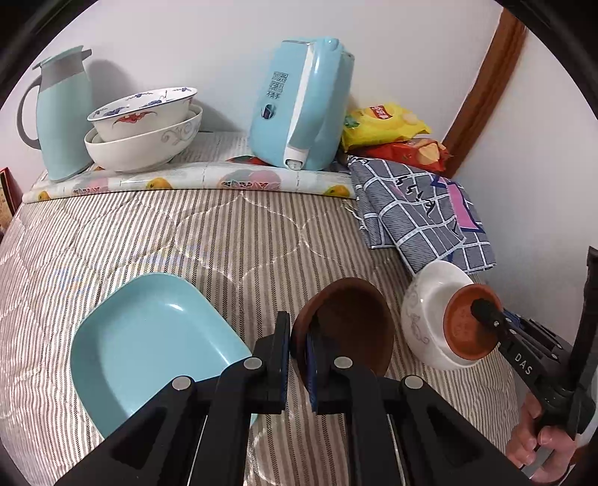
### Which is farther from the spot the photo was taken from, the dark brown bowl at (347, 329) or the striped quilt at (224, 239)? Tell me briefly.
Looks like the striped quilt.

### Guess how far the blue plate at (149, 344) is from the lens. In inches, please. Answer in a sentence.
The blue plate at (149, 344) sits about 6.0 inches away.

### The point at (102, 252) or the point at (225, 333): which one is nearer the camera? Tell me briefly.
The point at (225, 333).

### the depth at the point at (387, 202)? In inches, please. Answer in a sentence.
The camera is 10.1 inches from the point at (387, 202).

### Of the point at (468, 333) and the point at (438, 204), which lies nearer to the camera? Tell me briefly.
Going with the point at (468, 333).

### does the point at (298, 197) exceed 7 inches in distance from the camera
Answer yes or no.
yes

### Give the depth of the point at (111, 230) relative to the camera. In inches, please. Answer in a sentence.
Its depth is about 8.4 inches.

